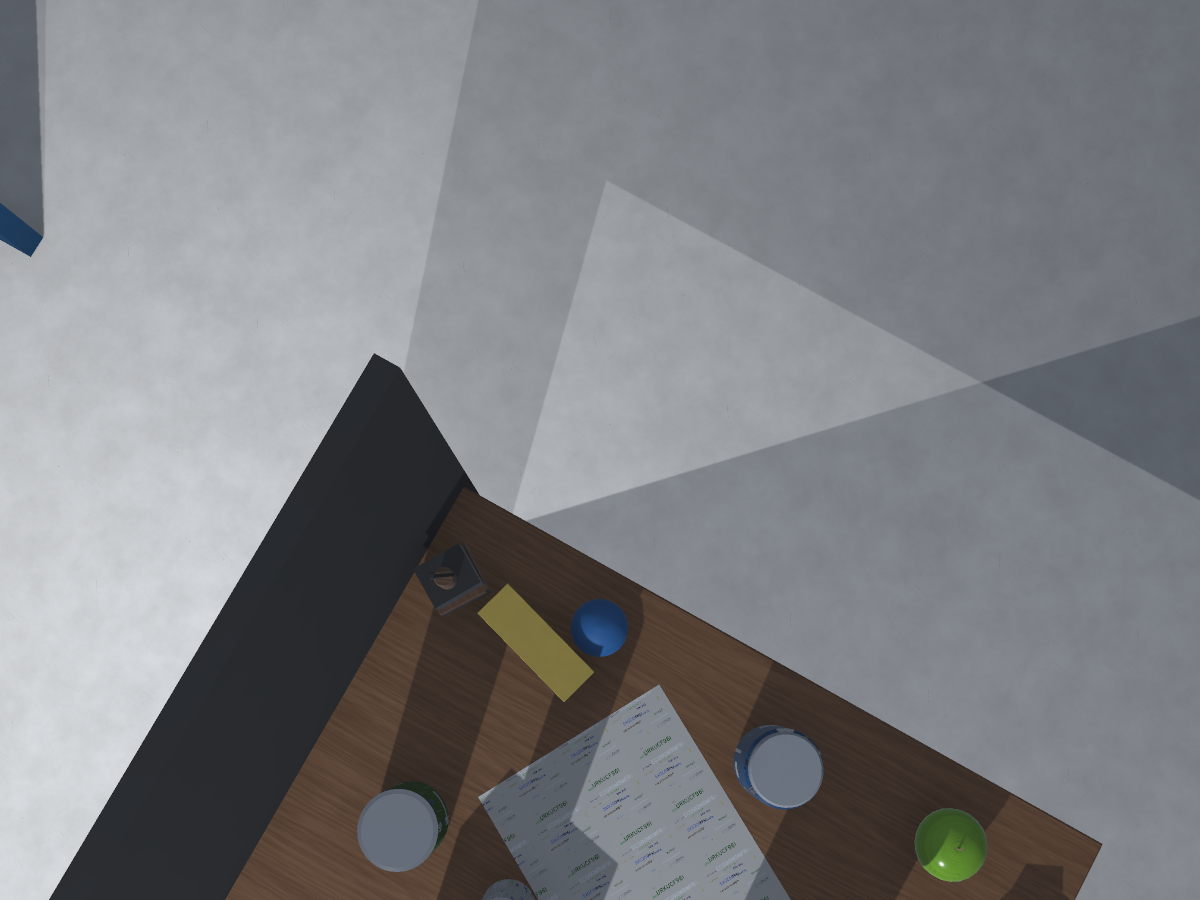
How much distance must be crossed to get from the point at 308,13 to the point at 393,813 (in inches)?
54.35

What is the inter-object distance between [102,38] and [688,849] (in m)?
1.548

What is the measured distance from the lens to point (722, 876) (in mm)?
1482

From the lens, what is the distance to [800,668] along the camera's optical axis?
7.086 feet

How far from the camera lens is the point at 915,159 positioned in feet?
7.458

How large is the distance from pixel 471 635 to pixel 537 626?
9.2 cm

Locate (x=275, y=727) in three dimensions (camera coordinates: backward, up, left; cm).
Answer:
(-124.9, -22.9, 26.8)

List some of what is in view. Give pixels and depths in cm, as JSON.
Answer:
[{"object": "can", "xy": [402, 826], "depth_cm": 138.1}, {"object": "block", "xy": [462, 573], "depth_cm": 143.9}]

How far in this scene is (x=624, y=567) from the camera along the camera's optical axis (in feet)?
7.153

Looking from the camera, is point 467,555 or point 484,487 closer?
point 467,555

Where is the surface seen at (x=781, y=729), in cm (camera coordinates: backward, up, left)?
(-139.2, -25.7, -16.7)

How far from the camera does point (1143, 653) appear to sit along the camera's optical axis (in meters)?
2.165

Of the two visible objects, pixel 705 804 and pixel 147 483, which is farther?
pixel 147 483

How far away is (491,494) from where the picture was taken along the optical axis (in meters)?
2.195

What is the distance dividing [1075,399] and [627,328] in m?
0.665

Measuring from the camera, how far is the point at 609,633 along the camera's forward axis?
1.463 meters

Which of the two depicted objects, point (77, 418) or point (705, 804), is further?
point (77, 418)

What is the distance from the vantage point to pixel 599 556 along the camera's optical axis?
218.3 cm
